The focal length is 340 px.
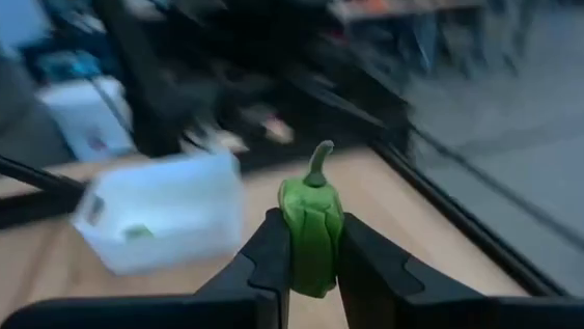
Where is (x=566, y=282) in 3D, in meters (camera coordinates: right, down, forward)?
(1.078, 0.465, 1.317)

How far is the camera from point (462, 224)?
43.4cm

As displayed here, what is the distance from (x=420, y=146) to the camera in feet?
7.730

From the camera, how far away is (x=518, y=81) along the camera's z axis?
10.616 ft

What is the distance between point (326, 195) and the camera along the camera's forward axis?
0.100m

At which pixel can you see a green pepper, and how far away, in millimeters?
(312, 232), 94 millimeters

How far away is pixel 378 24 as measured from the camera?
10.948ft

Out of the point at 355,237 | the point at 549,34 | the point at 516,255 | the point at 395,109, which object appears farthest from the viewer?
the point at 549,34

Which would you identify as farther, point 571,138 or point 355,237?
point 571,138

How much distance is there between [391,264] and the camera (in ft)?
0.235

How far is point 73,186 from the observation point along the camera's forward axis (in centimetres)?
52.3

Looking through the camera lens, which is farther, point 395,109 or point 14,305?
point 14,305

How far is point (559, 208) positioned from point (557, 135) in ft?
2.890

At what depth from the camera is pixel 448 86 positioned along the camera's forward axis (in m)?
3.288

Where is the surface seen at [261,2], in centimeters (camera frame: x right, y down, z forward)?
(-3.0, -16.2, 33.6)

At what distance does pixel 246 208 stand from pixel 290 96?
253mm

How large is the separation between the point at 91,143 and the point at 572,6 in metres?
6.593

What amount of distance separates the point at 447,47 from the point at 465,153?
6.133 feet
